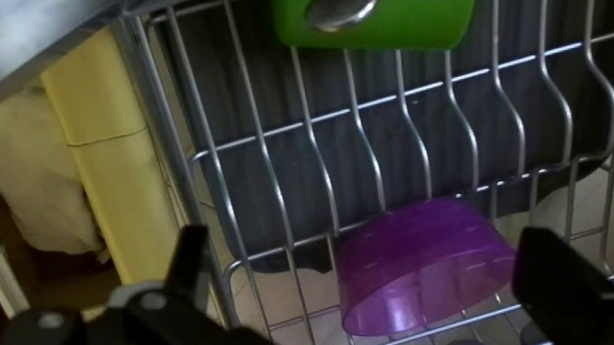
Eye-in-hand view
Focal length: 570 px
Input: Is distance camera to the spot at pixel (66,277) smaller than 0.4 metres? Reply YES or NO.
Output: NO
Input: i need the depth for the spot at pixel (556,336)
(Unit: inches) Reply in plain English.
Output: Along the camera's viewing axis, the spot at pixel (556,336) is 5.7 inches out.
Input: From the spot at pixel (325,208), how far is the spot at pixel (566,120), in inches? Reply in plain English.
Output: The spot at pixel (325,208) and the spot at pixel (566,120) sit about 6.3 inches from each other.
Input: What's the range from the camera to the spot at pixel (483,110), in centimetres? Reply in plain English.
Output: The spot at pixel (483,110) appears at a camera distance of 38.5 centimetres.
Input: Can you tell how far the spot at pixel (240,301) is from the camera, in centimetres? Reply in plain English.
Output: The depth of the spot at pixel (240,301) is 41.6 centimetres.
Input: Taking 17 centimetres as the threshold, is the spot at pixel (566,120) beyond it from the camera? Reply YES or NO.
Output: YES
